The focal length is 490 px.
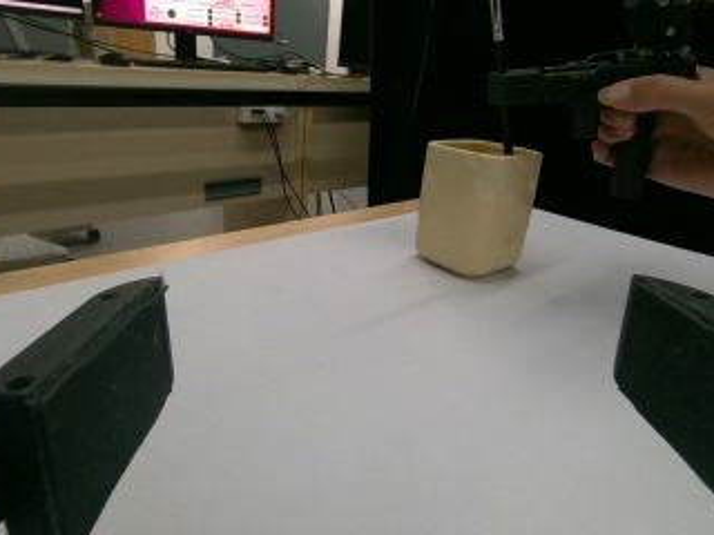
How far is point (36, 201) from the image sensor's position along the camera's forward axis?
4.025ft

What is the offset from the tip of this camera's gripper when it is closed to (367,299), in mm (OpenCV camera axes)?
(2, 18, 269)

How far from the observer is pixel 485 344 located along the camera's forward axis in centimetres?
33.2

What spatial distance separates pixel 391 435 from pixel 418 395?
3.8 centimetres

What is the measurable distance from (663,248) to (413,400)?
17.24 inches

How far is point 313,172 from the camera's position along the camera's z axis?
1728 mm

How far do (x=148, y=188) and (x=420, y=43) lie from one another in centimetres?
86.6

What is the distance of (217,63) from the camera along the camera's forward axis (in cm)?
157.9

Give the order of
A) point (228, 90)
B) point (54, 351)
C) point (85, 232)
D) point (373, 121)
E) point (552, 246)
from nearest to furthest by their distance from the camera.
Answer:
point (54, 351) → point (552, 246) → point (228, 90) → point (373, 121) → point (85, 232)

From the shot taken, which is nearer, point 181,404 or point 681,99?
point 181,404

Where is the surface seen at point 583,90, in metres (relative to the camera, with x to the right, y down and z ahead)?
(0.166, -0.130, 0.360)

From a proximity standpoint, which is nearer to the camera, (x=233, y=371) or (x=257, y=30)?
(x=233, y=371)

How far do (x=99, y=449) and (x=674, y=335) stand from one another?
0.306 feet

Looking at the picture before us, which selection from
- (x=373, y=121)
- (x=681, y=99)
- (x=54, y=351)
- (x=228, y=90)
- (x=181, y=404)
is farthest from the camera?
(x=373, y=121)

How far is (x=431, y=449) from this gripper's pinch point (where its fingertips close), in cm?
15.0

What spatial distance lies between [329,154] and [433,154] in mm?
1364

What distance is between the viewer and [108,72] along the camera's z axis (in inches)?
47.28

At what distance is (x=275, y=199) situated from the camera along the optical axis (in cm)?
175.5

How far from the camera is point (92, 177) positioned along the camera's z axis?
1.294 meters

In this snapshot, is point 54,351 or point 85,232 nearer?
point 54,351

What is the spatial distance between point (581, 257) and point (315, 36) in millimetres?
3050

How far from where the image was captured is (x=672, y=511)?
21.4 centimetres

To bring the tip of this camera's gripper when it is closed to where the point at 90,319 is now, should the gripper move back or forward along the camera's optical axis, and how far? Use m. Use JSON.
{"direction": "back", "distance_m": 0.040}

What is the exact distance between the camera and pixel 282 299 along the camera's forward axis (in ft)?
1.217

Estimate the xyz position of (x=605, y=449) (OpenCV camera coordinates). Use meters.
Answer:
(0.125, 0.092, 0.247)

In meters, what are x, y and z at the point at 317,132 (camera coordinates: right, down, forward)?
(-0.137, -0.467, 1.675)

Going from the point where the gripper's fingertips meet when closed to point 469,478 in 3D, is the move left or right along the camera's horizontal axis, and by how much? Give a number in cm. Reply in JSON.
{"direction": "right", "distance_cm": 4.6}
